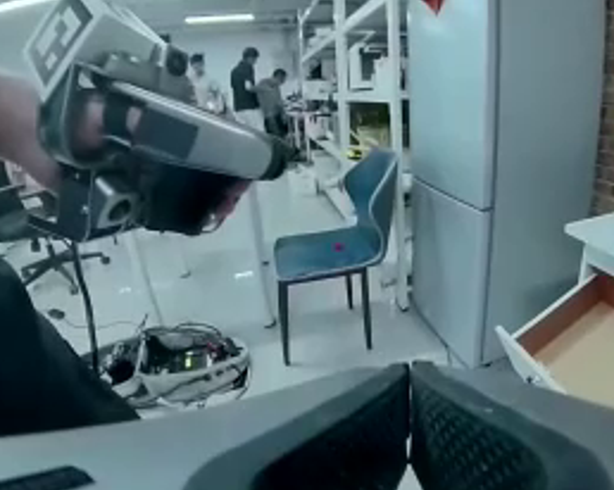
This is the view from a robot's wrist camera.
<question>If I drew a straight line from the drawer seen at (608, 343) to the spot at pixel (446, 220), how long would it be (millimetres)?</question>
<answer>689 millimetres</answer>
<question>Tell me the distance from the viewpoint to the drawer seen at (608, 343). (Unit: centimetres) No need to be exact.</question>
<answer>62 centimetres</answer>
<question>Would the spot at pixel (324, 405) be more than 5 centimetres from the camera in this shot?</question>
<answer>yes</answer>
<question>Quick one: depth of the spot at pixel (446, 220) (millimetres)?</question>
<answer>1202 millimetres</answer>
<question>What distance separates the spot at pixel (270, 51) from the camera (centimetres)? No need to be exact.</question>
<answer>456 centimetres</answer>
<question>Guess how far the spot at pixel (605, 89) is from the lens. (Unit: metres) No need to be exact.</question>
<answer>0.91 metres</answer>
